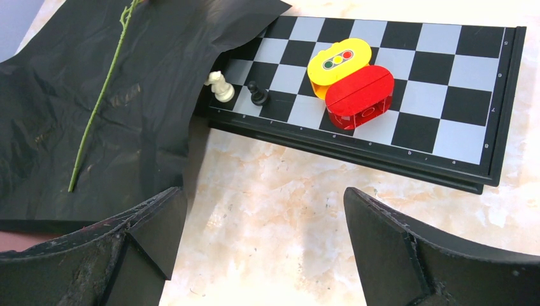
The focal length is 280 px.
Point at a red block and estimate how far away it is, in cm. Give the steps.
Location: (358, 98)
Opposite edges: (328, 114), (393, 79)
Size in pixels = sqrt((393 - 328)^2 + (114 - 79)^2) = 74 px
Physical size ≈ 6.5 cm
Distance = focal length * physical size / size in pixels = 280 * 6.5 / 74 = 24.6 cm
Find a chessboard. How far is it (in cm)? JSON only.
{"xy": [433, 141], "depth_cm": 24.9}
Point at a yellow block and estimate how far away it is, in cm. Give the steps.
Location: (338, 60)
Opposite edges: (311, 83), (365, 41)
Size in pixels = sqrt((365 - 311)^2 + (83 - 41)^2) = 68 px
Physical size ≈ 6.6 cm
Distance = focal length * physical size / size in pixels = 280 * 6.6 / 68 = 27.2 cm
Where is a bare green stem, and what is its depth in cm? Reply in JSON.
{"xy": [124, 20], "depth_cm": 49.6}
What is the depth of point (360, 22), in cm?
31.2
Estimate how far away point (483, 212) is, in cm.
25.1
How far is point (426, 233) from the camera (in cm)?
8.5
